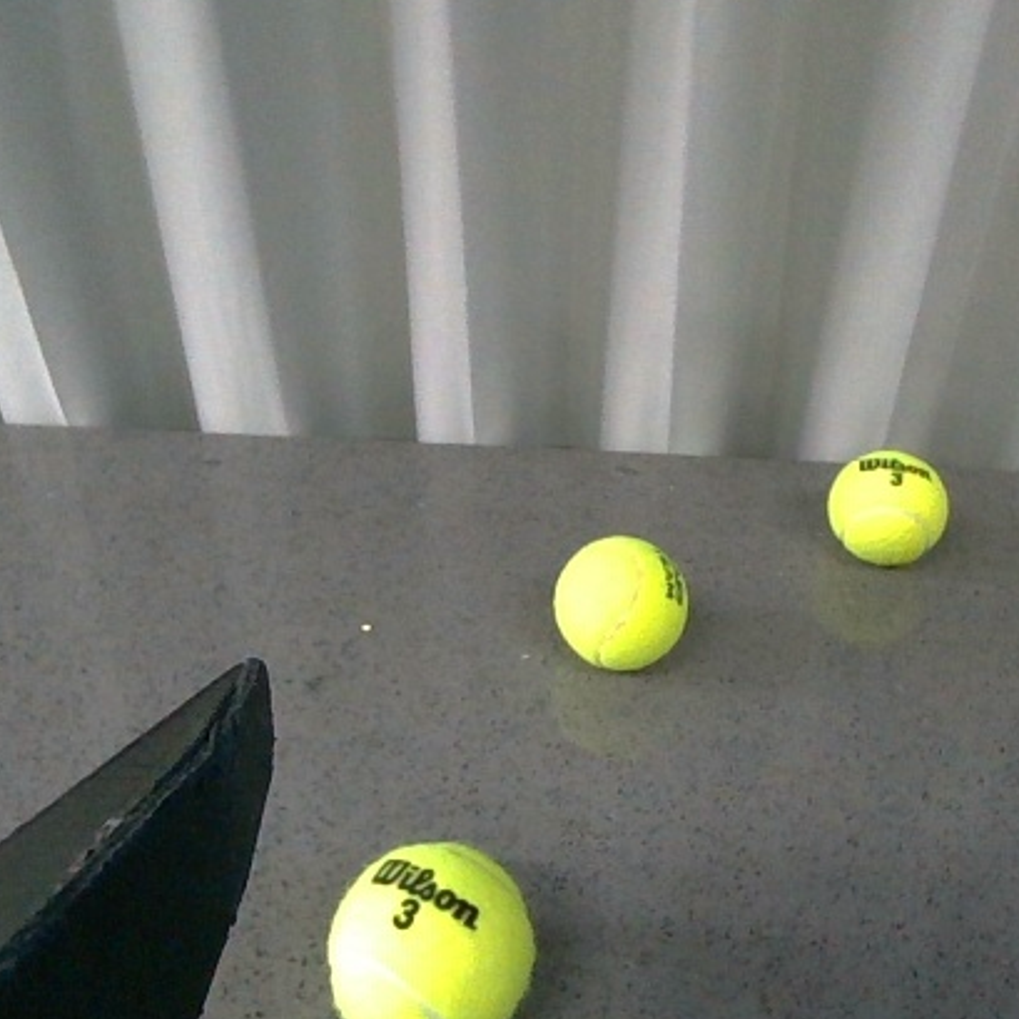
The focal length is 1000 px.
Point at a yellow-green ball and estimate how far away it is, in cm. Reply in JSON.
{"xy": [434, 940], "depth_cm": 30.9}
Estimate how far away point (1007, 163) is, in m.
0.62
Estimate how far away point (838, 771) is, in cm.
45.9
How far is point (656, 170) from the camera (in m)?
0.60
